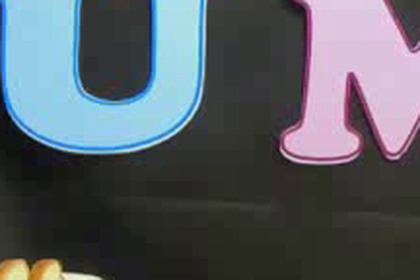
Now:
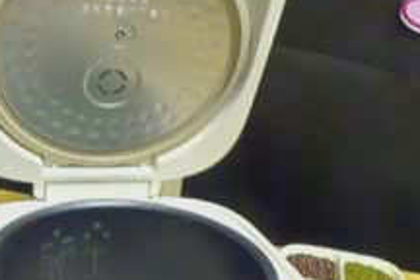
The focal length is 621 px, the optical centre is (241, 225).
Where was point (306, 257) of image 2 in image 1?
out of view
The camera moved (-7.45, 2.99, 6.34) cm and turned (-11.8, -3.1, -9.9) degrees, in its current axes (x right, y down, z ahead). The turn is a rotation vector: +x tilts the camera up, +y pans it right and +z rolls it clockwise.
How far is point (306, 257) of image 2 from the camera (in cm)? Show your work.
Same point in image 1: out of view, so can't triangulate
Depth ≈ 74.5 cm
